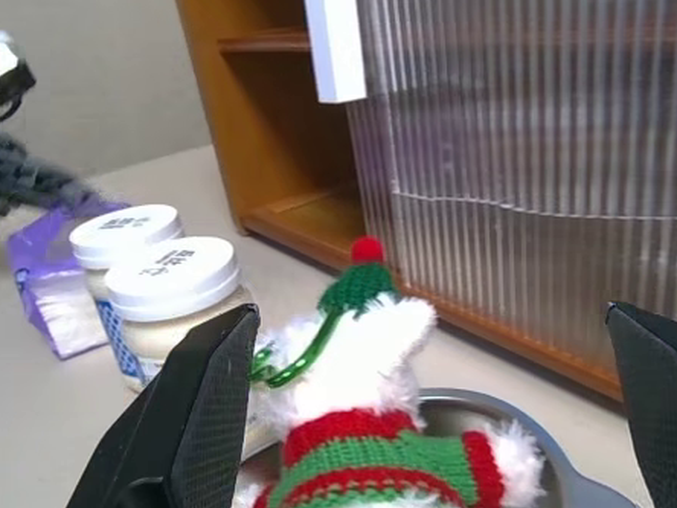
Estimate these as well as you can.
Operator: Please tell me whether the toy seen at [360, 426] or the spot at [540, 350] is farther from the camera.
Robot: The spot at [540, 350].
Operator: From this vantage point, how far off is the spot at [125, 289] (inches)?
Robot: Approximately 10.5 in.
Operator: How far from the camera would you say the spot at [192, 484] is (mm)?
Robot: Approximately 74 mm.
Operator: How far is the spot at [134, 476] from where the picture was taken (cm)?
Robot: Approximately 6.8 cm.
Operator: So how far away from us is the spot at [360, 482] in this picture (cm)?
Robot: Approximately 17.1 cm.
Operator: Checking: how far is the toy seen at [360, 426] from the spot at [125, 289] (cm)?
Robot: Approximately 13.3 cm.
